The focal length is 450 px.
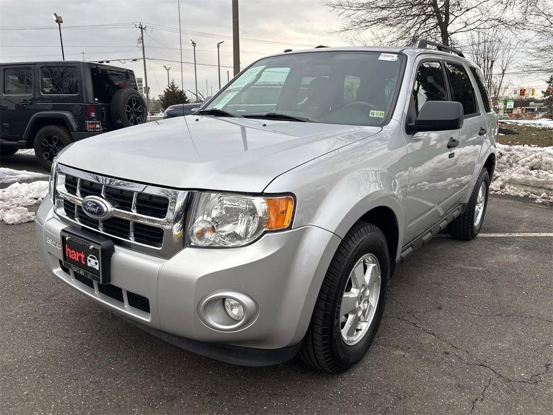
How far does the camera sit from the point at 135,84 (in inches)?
369

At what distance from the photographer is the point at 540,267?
3980 millimetres

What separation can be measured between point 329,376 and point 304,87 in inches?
77.7

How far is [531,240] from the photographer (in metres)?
4.79

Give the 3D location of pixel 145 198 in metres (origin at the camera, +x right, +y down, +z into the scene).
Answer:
(-0.57, -0.04, 1.93)

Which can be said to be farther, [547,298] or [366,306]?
[547,298]

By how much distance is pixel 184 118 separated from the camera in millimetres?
3266

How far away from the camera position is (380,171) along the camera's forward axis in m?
2.45

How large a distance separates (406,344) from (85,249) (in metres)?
1.89

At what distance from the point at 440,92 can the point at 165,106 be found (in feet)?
161

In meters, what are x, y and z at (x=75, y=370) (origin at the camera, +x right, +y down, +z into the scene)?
(-1.05, 0.85, 2.34)

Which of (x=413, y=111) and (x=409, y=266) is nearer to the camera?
(x=413, y=111)

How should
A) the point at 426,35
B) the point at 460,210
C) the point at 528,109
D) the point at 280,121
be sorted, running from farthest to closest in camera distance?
1. the point at 528,109
2. the point at 426,35
3. the point at 460,210
4. the point at 280,121

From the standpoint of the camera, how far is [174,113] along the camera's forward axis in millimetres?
4152

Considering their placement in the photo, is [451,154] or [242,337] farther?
[451,154]

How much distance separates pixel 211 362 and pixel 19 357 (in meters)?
1.05

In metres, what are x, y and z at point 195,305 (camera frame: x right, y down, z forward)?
(-0.33, 0.40, 1.82)

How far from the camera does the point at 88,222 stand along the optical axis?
2.21 m

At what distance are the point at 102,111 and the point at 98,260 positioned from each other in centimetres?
703

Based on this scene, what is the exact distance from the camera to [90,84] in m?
8.13

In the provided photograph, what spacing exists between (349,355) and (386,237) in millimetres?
764

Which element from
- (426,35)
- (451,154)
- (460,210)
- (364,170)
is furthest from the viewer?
(426,35)

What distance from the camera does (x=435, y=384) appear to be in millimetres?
2314
